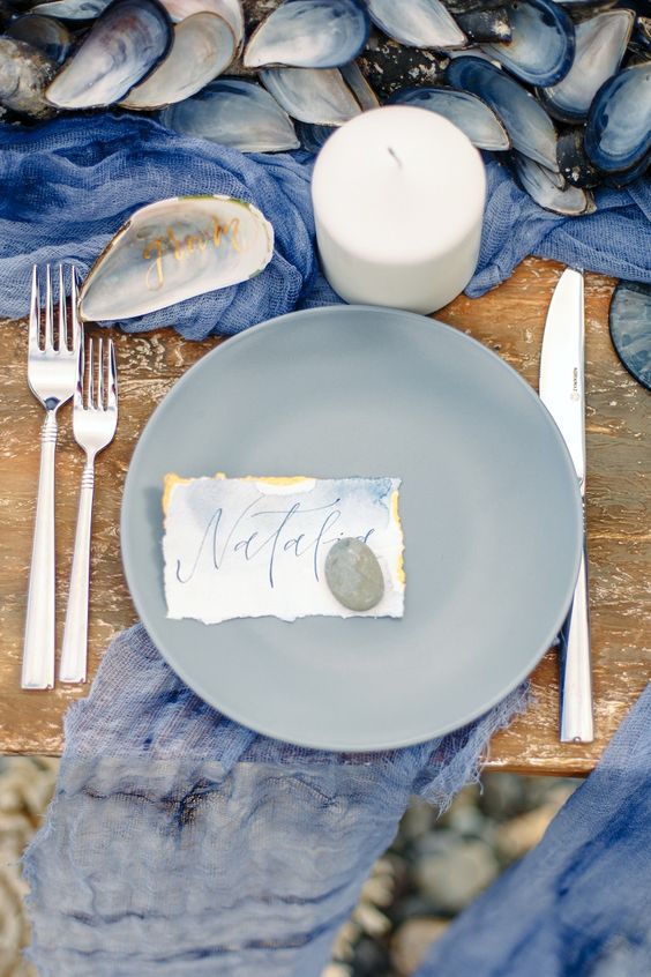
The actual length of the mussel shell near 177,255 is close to 101 millimetres.
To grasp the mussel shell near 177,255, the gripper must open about 51 millimetres.
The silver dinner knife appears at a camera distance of 739 millimetres.
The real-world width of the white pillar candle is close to 78 millimetres.
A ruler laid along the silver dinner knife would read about 235 millimetres.
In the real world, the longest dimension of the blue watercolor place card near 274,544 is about 116 millimetres.
